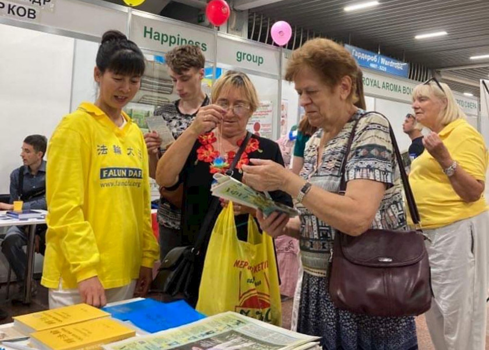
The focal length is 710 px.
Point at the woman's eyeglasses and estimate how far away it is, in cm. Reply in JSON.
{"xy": [235, 108], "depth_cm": 257.1}
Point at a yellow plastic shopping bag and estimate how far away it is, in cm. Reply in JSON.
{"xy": [240, 273], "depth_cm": 230.6}
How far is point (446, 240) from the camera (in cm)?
338.4
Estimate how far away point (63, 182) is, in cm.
222.9
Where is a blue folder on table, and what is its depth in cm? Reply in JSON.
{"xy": [155, 314], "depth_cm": 203.5}
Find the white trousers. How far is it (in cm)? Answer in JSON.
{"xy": [76, 298], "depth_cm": 228.5}
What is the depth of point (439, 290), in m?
3.418
